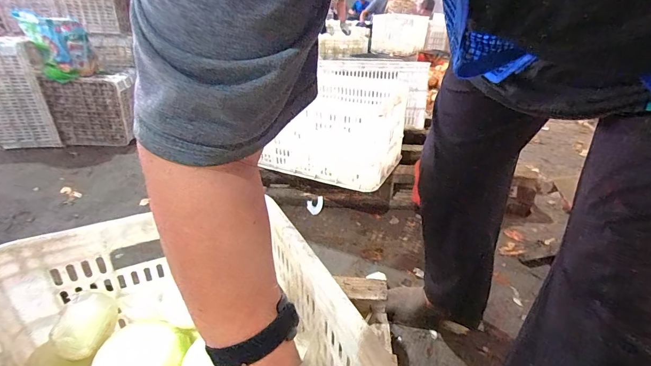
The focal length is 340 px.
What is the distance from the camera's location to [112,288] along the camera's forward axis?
1.609 feet

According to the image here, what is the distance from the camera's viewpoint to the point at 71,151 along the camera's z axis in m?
1.687

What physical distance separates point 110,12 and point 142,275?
1696mm

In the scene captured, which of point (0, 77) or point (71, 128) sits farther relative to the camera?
point (71, 128)

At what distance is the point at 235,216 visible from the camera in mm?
256

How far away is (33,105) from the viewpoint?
61.89 inches

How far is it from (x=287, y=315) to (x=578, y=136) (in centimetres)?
217.4

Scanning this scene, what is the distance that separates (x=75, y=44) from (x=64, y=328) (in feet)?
4.983

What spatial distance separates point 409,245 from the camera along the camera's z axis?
1106 millimetres

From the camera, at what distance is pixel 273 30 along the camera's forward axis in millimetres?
202

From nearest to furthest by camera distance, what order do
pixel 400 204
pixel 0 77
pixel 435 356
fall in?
pixel 435 356
pixel 400 204
pixel 0 77

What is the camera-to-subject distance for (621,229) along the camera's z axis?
0.339m

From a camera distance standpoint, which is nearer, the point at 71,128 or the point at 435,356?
the point at 435,356

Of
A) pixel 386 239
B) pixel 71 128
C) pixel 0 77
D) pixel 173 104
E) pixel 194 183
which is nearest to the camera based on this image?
pixel 173 104

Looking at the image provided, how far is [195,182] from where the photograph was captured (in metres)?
0.236

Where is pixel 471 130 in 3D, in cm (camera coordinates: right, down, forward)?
(23.8, -8.5, 54.5)

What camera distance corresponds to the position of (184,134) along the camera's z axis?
8.81 inches

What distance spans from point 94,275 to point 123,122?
56.93 inches

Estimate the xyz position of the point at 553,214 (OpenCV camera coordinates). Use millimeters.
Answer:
(901, 123, 1312)

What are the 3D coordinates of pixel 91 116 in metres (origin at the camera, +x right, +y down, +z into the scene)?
(-1.119, -0.322, 1.676)

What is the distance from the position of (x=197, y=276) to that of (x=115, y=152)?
1702mm

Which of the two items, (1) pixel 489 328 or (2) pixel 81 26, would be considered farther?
(2) pixel 81 26
